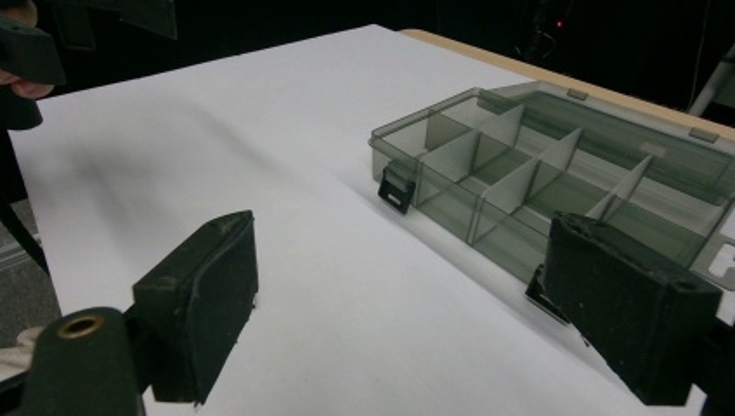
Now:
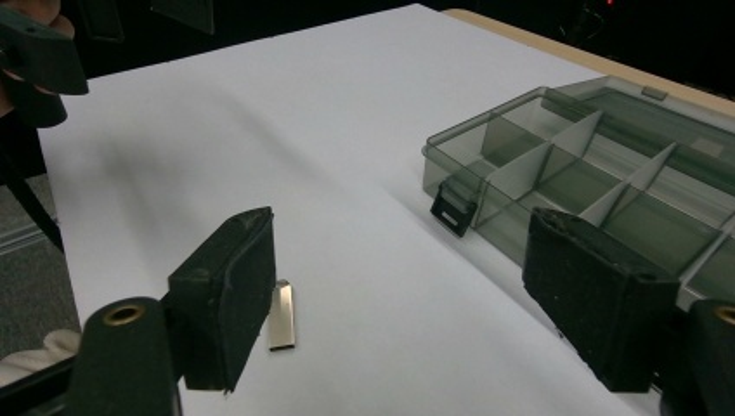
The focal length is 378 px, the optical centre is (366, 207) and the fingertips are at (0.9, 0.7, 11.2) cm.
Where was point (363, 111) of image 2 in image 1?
[320, 116]
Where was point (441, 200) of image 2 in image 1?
[386, 183]
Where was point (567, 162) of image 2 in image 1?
[500, 150]
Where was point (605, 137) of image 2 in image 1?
[534, 130]
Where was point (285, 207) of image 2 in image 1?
[249, 199]
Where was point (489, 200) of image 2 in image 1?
[427, 180]
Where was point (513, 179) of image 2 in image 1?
[448, 162]
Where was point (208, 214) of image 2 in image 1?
[180, 211]
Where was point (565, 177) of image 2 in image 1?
[499, 164]
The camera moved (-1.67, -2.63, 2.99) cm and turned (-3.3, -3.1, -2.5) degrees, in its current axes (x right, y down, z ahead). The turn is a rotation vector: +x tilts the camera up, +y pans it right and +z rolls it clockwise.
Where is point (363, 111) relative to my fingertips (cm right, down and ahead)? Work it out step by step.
Match in image 1: (320, 116)
Lens distortion: small
With the camera's turn undone = (320, 116) rotated by (3.3, 3.1, 2.5) degrees = (345, 92)
Disparity in y = 92 - 111 = -19 px
Pixels from centre = 92 - 207 = -115 px
Depth = (focal length * move down - pixels from centre * move ahead) / disparity = (378 * (-2.63) - (-115) * 2.99) / (-19) = (-994.14 - (-343.85)) / (-19) = -650.29 / (-19) = 34.2 cm
Right of the camera = (x - centre x) * depth / focal length = (363 - 366) * 34.2 / 378 = -0.3 cm
Down from the camera = (y - centre y) * depth / focal length = (111 - 207) * 34.2 / 378 = -8.7 cm
Offset = (right, down, depth) - fingertips = (-0.3, -8.7, 34.2) - (0.9, 0.7, 11.2) = (-1.2, -9.4, 23.0) cm
Between the fingers? no
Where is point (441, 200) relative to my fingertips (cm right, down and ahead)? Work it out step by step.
Match in image 1: (386, 183)
Lens distortion: small
With the camera's turn undone = (386, 183) rotated by (3.3, 3.1, 2.5) degrees = (408, 162)
Disparity in y = 162 - 200 = -38 px
Pixels from centre = 162 - 207 = -45 px
Depth = (focal length * move down - pixels from centre * move ahead) / disparity = (378 * (-2.63) - (-45) * 2.99) / (-38) = (-994.14 - (-134.55)) / (-38) = -859.59 / (-38) = 22.6 cm
Right of the camera = (x - centre x) * depth / focal length = (441 - 366) * 22.6 / 378 = 4.5 cm
Down from the camera = (y - centre y) * depth / focal length = (200 - 207) * 22.6 / 378 = -0.4 cm
Offset = (right, down, depth) - fingertips = (4.5, -0.4, 22.6) - (0.9, 0.7, 11.2) = (3.6, -1.1, 11.4) cm
Between the fingers? no
